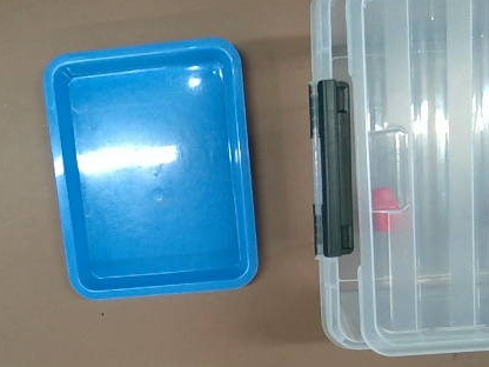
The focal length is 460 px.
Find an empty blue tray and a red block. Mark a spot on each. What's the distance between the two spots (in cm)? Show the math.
Empty blue tray: pixel (156, 167), depth ≈ 63.6 cm
Red block: pixel (384, 206), depth ≈ 48.6 cm
Offset across the image ≈ 27.3 cm
Depth offset = 63.6 − 48.6 = 15.0 cm
Distance = √(offset across the image² + depth offset²) = √(27.3² + 15.0²) = 31.1 cm
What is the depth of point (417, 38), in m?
0.468
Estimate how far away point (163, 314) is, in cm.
66.5
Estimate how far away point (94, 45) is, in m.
0.618
